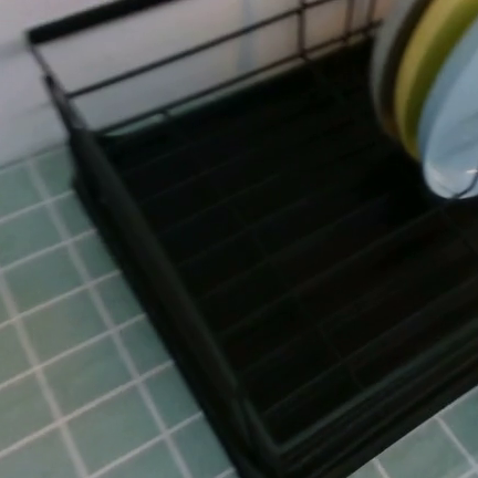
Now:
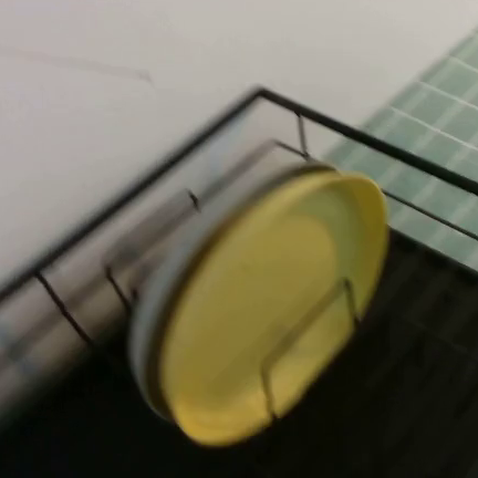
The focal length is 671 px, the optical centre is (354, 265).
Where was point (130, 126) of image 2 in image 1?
out of view
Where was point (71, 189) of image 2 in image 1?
out of view
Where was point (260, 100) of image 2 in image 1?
out of view
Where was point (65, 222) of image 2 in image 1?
out of view
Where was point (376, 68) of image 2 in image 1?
out of view
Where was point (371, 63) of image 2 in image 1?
out of view
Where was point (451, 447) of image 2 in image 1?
out of view
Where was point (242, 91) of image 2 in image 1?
out of view
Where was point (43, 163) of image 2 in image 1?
out of view
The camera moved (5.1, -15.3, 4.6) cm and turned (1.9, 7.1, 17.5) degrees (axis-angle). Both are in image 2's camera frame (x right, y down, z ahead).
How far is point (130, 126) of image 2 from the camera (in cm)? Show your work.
Same point in image 1: out of view, so can't triangulate
Estimated depth ≈ 45.5 cm
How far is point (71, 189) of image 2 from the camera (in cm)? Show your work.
Same point in image 1: out of view, so can't triangulate
Estimated depth ≈ 44.8 cm
